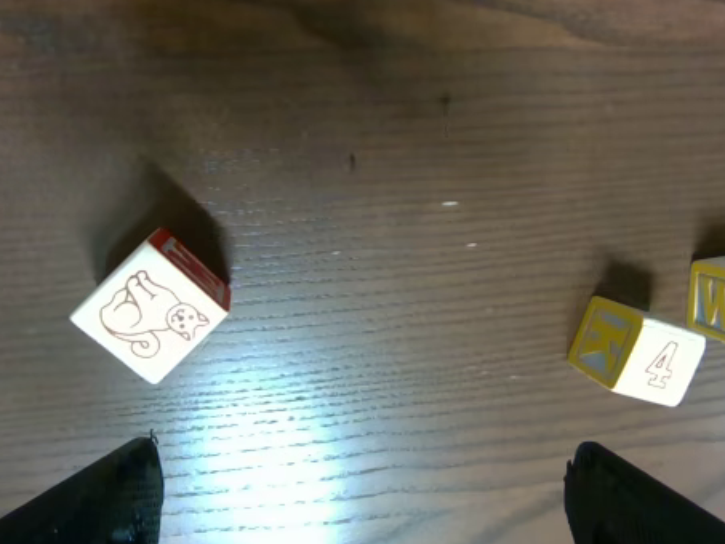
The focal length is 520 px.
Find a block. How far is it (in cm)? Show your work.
Position in the image: (157, 306)
Edge pixels: (115, 270), (193, 348)
Size in pixels = sqrt((193 - 115)^2 + (348 - 270)^2) = 110 px
Real size: about 2.9 cm
Depth = focal length * real size / size in pixels = 520 * 2.9 / 110 = 13.7 cm
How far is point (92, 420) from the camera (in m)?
0.175
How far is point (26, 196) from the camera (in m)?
0.155
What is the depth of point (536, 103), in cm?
18.3
